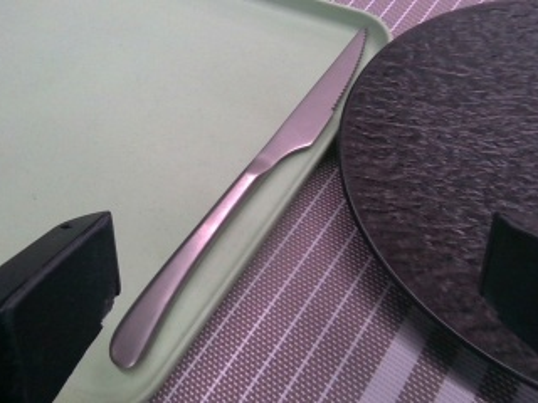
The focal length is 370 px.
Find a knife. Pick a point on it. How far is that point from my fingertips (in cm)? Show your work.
Where the fingertips would meet: at (292, 222), depth: about 11.2 cm
Knife: at (244, 183), depth: about 19.2 cm
Ahead = object depth - fingertip depth = 19.2 - 11.2 = 8.0 cm
Right of the fingertips: about -1.9 cm
Down from the fingertips: about -1.6 cm
Straight-line distance = sqrt(ahead^2 + right^2 + down^2) = sqrt(8.0^2 + (-1.9)^2 + (-1.6)^2) = 8.4 cm
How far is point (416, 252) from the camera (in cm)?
14.7
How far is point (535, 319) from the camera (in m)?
0.074
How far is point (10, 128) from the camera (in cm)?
24.0
